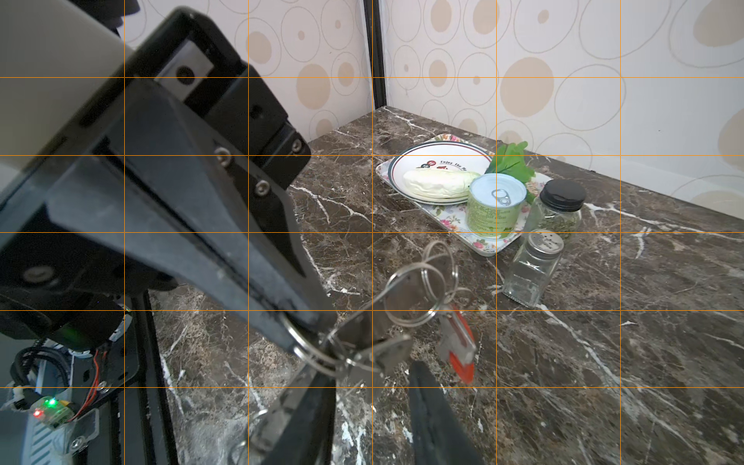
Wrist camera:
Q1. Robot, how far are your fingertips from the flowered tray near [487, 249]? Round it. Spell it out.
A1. thirteen inches

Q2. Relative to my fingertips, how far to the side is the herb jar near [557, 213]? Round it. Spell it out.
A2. eight inches to the right

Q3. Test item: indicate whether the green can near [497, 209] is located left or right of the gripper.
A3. right

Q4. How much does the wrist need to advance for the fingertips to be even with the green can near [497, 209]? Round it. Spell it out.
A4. ten inches

